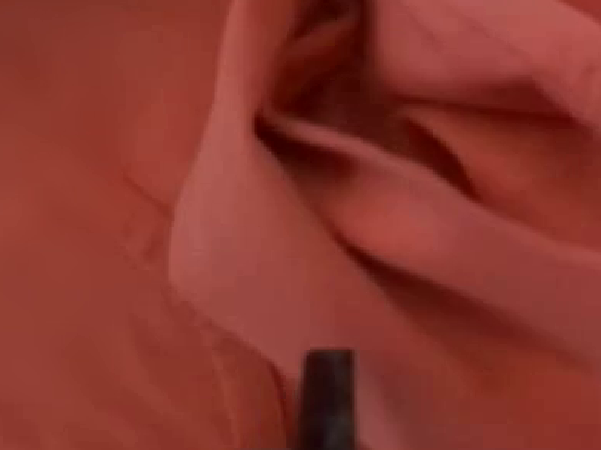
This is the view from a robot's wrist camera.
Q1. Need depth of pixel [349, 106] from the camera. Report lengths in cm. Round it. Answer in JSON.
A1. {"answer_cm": 18}

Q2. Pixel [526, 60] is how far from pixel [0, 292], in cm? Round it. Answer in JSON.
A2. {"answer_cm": 14}

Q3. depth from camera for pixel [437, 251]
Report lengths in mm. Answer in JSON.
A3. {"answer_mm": 161}

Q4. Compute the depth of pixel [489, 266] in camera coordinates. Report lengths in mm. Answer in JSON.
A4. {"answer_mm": 159}

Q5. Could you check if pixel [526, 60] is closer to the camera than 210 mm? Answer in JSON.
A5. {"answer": true}

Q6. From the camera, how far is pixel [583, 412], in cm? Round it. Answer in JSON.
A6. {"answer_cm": 16}

